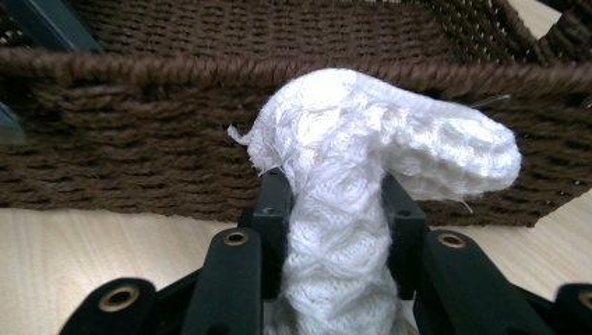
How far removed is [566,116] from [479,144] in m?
0.06

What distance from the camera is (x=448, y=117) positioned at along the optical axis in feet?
0.28

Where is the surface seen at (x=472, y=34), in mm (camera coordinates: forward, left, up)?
(245, -144, 109)

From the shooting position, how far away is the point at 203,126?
117mm

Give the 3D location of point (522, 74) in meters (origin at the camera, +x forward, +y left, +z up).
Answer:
(0.098, -0.074, 0.030)

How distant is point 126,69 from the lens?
0.10 metres

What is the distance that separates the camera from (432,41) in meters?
0.29

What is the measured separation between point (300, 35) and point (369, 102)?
23.8cm

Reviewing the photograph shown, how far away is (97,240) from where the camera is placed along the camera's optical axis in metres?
0.18

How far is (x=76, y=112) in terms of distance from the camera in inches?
4.25

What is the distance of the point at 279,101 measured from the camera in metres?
0.08

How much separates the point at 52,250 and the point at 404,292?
20.2 centimetres

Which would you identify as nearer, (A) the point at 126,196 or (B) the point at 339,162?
(B) the point at 339,162

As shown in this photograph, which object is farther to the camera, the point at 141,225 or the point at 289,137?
the point at 141,225

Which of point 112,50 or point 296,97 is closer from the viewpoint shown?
point 296,97

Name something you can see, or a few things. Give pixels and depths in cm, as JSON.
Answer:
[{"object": "white knitted cloth", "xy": [370, 131], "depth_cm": 7.9}]

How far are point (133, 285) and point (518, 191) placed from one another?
18.0 centimetres

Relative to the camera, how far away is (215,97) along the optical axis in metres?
0.10
